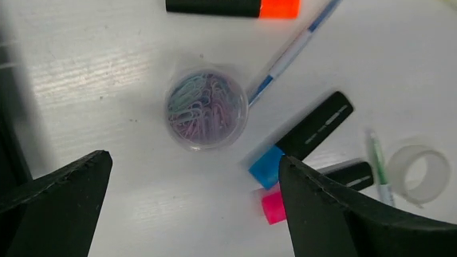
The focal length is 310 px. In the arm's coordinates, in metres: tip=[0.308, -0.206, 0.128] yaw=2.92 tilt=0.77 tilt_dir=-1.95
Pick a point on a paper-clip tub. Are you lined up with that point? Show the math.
Paper-clip tub: at (205, 109)
Spot straight below the gripper: (181, 135)
Offset right in the image: about 0.017 m
Offset up in the image: about 0.019 m
Image right, in the arm's axes = (cos(yaw), sin(yaw)) = (cos(2.92), sin(2.92)) = (-0.976, 0.220)
Image up, in the arm's axes = (-sin(yaw), cos(yaw)) = (-0.220, -0.976)
Move = offset right * image right + offset up * image up = 0.017 * (-0.976, 0.220) + 0.019 * (-0.220, -0.976) = (-0.021, -0.015) m
Goal = tip + move = (0.308, -0.206) + (-0.021, -0.015) = (0.287, -0.221) m
Distance to move = sqrt((-0.021)^2 + (-0.015)^2) = 0.026 m
Lined up (within 0.02 m)? 0.026 >= 0.02, so no
